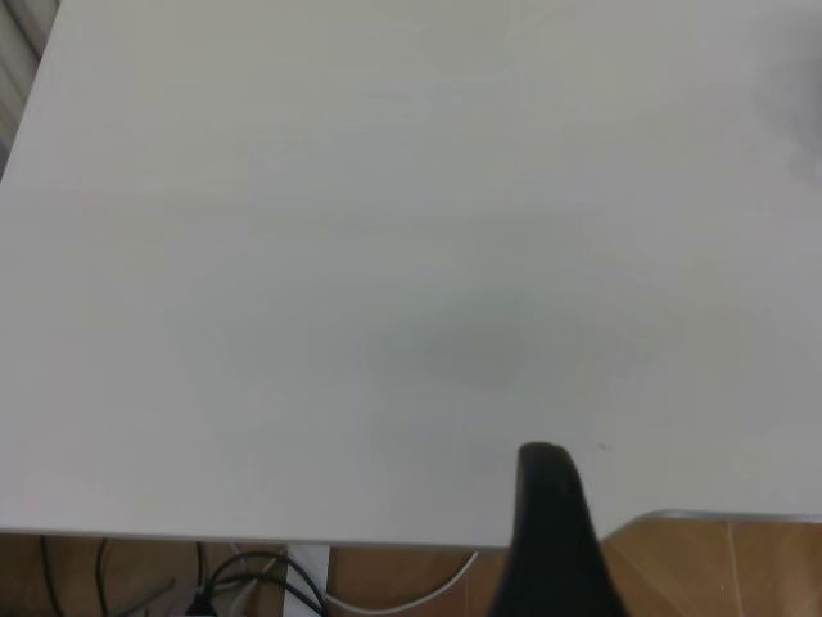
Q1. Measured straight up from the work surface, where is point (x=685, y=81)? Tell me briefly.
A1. It's 0.0 inches up.

